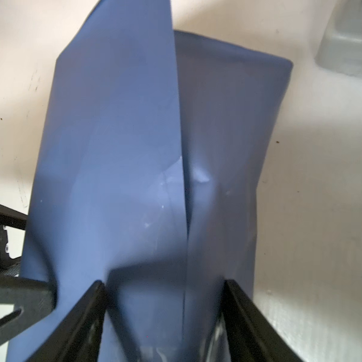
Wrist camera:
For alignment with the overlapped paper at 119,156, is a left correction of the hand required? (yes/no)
yes
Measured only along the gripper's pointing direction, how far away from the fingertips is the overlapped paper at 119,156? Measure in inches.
0.9 in or so.
